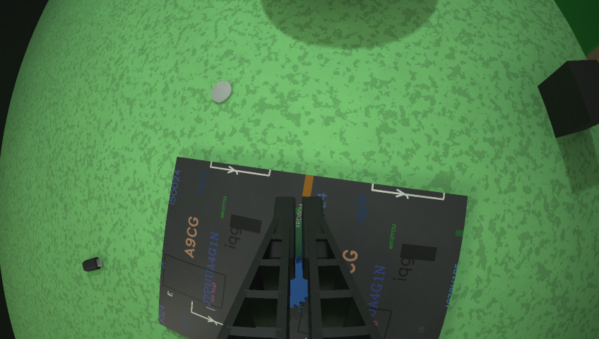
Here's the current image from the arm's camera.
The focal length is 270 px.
Question: How far away along the pointing direction is the coin from the gripper fingertips?
Answer: 0.124 m

Question: So how far away from us is the plug in this picture?
Answer: 0.204 m

Question: So if I just push forward from here, do I pass within 0.045 m of the book?
Answer: No

Question: The coin is to the right of the end effector, true?
Answer: No

